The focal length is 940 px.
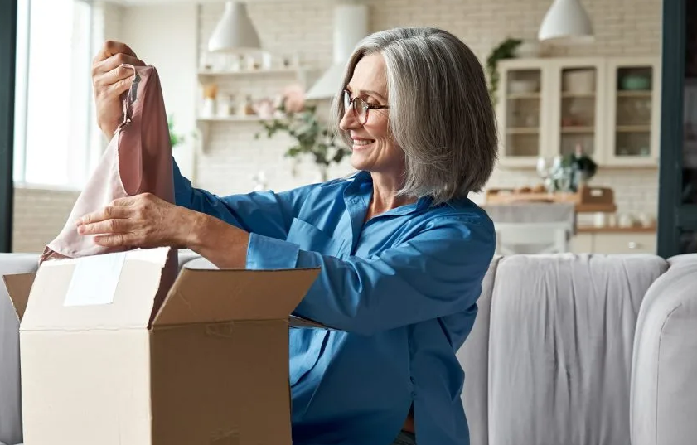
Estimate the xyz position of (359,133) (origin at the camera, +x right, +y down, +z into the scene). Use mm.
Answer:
(17, -144, 1522)

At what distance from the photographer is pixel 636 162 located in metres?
7.84

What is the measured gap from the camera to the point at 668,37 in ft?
8.24

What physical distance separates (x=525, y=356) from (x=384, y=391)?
2.76 feet

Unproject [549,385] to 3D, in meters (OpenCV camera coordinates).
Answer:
(0.46, 0.37, 2.12)

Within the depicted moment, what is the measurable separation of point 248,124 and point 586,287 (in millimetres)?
6942

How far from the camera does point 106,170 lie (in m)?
1.29

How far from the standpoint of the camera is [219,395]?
108cm

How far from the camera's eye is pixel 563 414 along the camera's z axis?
2117mm

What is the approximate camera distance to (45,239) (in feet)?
26.5

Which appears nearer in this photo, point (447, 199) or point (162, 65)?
point (447, 199)

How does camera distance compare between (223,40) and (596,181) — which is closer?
(223,40)

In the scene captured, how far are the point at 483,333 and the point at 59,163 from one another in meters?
6.90

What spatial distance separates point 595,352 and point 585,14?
4.19 metres

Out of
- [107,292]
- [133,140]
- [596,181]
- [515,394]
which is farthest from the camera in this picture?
[596,181]

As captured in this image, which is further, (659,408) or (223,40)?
(223,40)

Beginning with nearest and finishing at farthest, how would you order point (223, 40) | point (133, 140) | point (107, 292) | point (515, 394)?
point (107, 292) < point (133, 140) < point (515, 394) < point (223, 40)

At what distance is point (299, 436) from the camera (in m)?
1.39

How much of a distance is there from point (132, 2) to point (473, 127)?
26.4ft

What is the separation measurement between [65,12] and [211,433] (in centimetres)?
793

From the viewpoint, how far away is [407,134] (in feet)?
4.77

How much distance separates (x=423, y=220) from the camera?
1.47m

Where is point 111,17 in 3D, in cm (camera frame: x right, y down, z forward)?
(-223, -193, 882)
